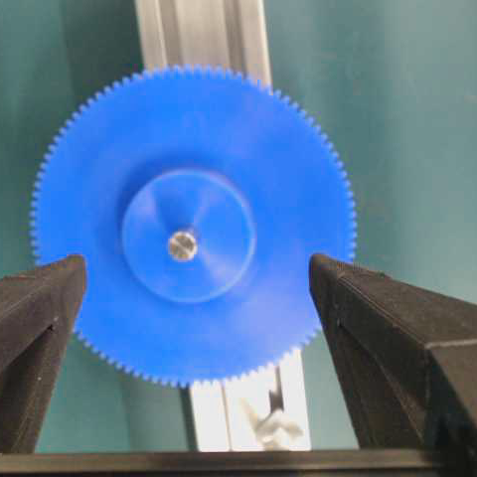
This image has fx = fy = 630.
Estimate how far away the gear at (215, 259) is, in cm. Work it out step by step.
True size ≈ 14.9 cm
Edges: (118, 83), (272, 361)
Apparent size = √((272 - 118)² + (361 - 83)²) = 318 px
Distance = focal length · true size / apparent size = 630 · 14.9 / 318 = 29.5 cm
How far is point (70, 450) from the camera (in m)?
0.372
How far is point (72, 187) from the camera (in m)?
0.296
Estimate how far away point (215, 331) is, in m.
0.303
